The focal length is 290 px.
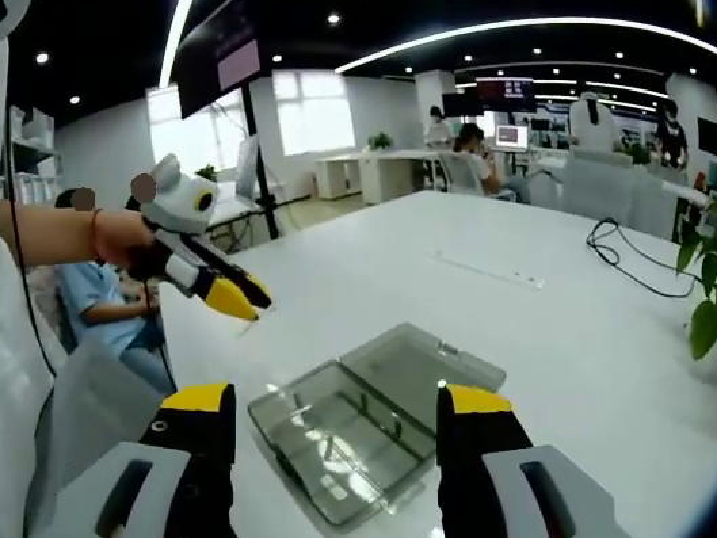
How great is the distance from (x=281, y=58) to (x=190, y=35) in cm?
457.3

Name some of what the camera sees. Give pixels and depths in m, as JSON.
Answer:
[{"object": "box", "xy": [342, 437], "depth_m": 0.263}]

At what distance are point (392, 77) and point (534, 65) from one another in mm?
3309

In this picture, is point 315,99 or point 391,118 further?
point 391,118

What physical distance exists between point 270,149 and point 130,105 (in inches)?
109.29

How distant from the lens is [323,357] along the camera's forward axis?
385 mm

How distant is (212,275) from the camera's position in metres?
0.229

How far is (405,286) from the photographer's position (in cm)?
53.9

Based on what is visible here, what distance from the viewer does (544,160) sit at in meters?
2.252

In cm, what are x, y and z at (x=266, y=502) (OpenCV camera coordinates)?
(-8.0, 21.9, 19.1)

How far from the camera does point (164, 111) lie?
345.1 cm

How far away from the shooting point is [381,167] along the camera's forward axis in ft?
12.892

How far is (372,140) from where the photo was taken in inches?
171.75

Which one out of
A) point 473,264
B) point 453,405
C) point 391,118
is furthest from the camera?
point 391,118

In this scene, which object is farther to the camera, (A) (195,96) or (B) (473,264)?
(A) (195,96)

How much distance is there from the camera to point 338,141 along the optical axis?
5.341 metres

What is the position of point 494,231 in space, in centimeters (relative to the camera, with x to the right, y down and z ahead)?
(38.9, -10.5, 75.3)

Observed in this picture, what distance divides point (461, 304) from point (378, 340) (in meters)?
0.181
